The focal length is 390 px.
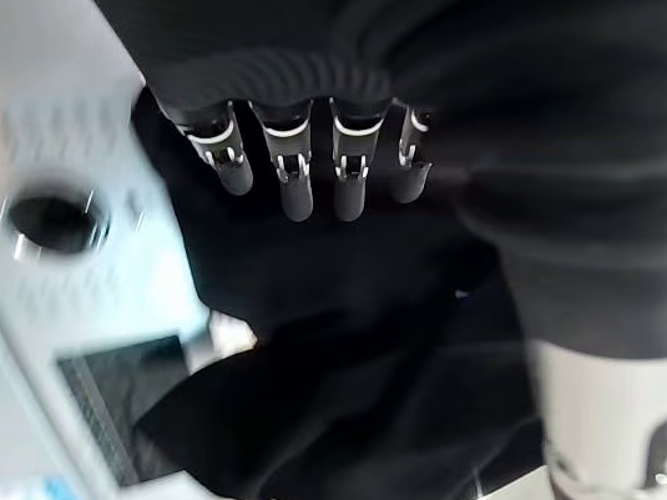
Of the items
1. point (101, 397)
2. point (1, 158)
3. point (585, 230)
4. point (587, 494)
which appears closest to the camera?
point (585, 230)

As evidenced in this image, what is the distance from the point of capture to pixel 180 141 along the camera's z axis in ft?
0.84

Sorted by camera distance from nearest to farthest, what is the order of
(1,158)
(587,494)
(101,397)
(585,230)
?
(585,230) < (587,494) < (1,158) < (101,397)

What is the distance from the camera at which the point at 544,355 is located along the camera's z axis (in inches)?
4.08

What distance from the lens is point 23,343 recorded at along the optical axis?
269 mm

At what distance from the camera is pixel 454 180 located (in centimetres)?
24.0

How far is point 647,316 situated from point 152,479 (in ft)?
1.33

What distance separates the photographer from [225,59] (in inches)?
2.94

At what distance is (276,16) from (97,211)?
0.799 ft

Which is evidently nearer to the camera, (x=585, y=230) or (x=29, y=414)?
(x=585, y=230)

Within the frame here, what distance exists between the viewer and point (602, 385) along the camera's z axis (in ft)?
0.34

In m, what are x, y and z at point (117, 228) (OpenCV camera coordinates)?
(-0.147, -0.014, 0.265)

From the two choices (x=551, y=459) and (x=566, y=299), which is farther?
(x=551, y=459)

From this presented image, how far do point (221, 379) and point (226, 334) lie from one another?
0.155ft

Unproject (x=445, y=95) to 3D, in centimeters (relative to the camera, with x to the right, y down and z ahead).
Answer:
(1.8, -2.5, 6.5)

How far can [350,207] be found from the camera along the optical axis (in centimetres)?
21.1

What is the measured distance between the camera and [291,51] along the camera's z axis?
2.82 inches

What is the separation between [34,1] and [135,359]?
0.24m

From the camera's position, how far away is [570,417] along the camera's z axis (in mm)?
123

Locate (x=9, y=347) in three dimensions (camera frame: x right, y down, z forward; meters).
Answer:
(-0.227, 0.068, 0.267)

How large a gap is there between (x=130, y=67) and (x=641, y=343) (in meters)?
0.28

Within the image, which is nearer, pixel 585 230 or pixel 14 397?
pixel 585 230

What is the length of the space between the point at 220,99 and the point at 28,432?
341mm
